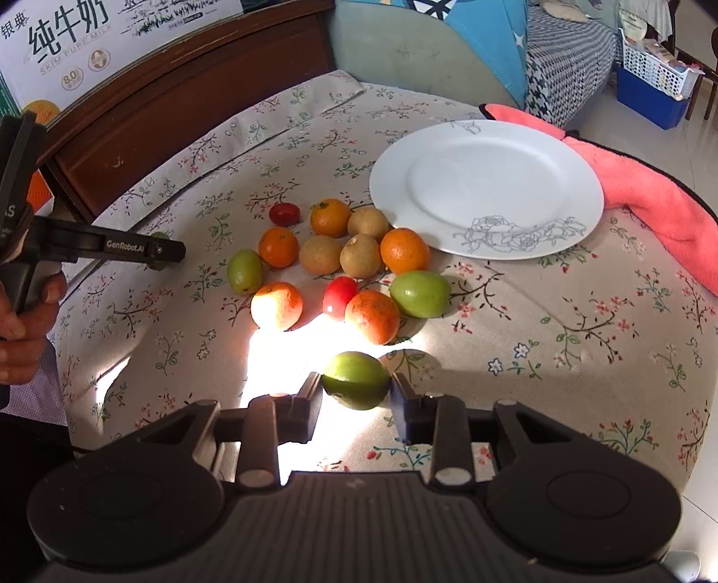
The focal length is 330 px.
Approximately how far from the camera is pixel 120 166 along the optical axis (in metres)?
0.311

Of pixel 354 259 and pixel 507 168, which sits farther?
pixel 507 168

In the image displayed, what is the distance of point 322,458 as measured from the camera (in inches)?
6.51

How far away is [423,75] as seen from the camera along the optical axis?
1.305 feet

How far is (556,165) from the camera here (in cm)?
24.9

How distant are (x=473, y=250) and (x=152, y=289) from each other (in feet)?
0.888

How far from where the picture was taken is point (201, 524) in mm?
41

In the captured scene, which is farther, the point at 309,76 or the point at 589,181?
the point at 309,76

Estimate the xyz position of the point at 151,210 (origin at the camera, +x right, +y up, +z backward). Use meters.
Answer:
(-0.242, 0.110, -0.336)

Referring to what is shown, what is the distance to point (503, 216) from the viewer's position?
0.764ft

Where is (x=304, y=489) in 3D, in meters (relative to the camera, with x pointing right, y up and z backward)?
(-0.009, -0.034, -0.053)

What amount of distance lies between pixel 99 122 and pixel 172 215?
0.157m

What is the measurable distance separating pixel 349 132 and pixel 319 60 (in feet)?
0.709

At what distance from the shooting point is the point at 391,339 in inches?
7.44

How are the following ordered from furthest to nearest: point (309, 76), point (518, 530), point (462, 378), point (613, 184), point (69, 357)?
point (309, 76)
point (69, 357)
point (613, 184)
point (462, 378)
point (518, 530)

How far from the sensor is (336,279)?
0.700 feet

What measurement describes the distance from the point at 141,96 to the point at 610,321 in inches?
20.00

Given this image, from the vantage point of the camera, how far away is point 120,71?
0.267 m

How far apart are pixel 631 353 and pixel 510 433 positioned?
0.552 feet

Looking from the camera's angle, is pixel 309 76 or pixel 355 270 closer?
pixel 355 270

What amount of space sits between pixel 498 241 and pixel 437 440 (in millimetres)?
175

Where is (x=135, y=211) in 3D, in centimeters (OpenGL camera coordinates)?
(-25.9, 10.7, -32.5)

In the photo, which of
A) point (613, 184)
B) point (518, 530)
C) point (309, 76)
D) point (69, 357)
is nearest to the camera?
point (518, 530)
